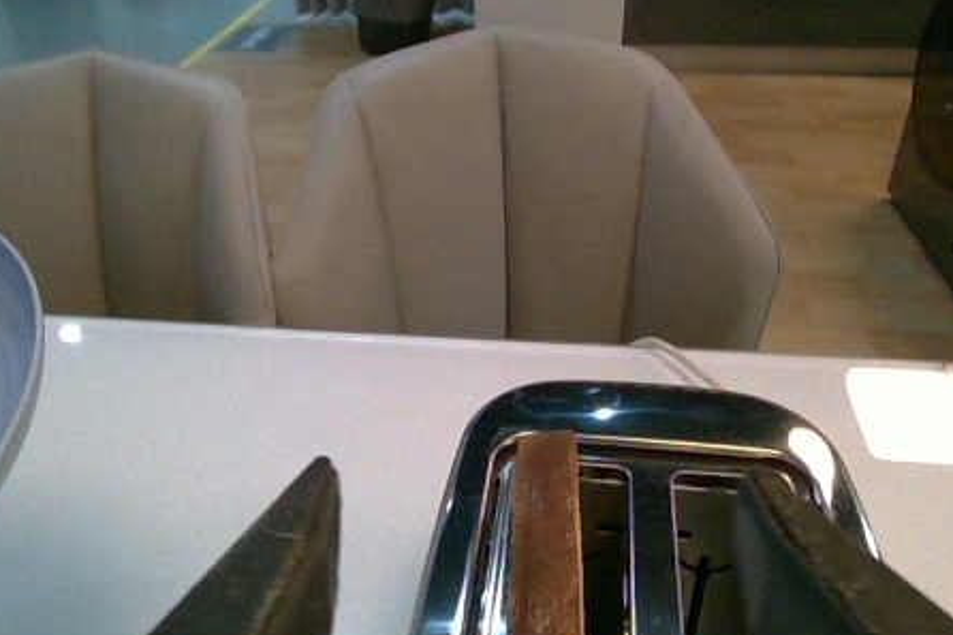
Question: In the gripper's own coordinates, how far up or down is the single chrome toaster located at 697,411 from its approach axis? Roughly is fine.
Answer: 14 cm down

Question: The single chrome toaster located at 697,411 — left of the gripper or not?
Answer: no

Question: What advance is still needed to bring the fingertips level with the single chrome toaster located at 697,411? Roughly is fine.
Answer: 20 cm

